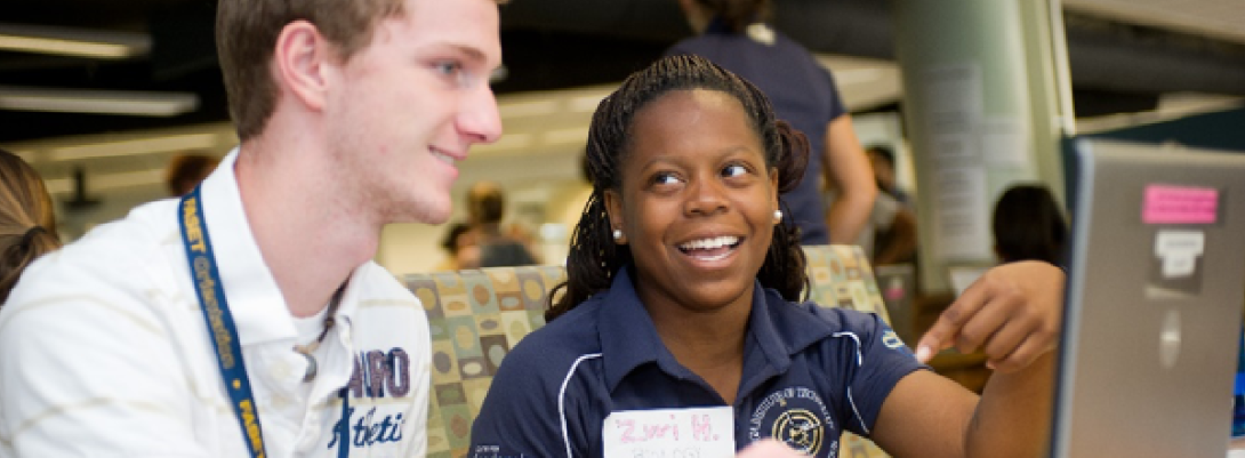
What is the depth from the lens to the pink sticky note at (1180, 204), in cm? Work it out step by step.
Edges: (1142, 204), (1219, 207)
Real span across the view ≈ 5.3 cm
Span in pixels = sqrt((1219 - 1142)^2 + (207 - 204)^2) = 77 px
Focal length ≈ 1230 px
Distance = focal length * real span / span in pixels = 1230 * 5.3 / 77 = 84.7 cm
